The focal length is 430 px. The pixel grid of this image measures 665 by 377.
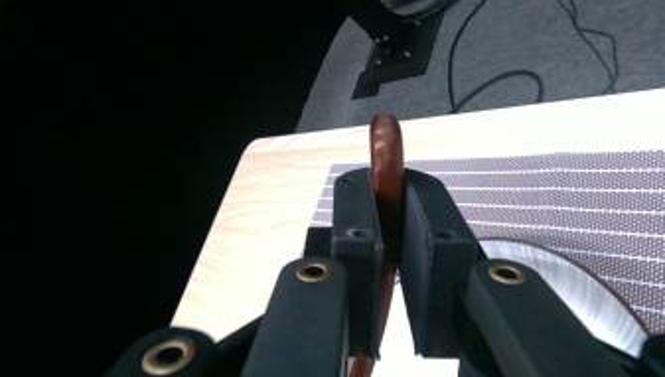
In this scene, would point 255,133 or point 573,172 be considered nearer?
point 573,172

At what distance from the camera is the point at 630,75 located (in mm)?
912

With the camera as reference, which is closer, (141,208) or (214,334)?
(214,334)

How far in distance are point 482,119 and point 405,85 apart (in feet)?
3.721

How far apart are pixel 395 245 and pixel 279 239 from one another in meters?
0.361

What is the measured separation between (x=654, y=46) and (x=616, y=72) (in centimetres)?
8.5

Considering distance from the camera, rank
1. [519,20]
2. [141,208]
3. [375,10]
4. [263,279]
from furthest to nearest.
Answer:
[375,10]
[519,20]
[141,208]
[263,279]

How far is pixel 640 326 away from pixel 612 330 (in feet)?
0.068

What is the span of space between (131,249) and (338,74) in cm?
91.6

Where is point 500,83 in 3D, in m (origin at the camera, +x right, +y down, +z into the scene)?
(0.457, -0.286, 1.149)

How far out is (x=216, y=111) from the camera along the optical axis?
1196 mm

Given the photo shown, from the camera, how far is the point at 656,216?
0.222 meters

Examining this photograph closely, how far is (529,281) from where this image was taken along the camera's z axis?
2.60 inches

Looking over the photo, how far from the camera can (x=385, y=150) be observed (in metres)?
0.094

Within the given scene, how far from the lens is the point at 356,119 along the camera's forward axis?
1.519m

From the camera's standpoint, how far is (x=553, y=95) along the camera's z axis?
1020 mm

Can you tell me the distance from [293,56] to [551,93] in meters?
0.782

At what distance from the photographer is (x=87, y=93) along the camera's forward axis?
3.143ft

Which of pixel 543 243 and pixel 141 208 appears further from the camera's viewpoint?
pixel 141 208

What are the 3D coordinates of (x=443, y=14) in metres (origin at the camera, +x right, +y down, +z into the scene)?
(0.380, -0.598, 1.443)

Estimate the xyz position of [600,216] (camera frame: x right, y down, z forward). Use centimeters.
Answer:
(15.3, 1.6, 24.1)

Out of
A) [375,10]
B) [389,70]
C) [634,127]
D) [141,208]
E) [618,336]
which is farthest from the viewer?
[389,70]

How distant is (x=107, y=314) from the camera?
3.318ft
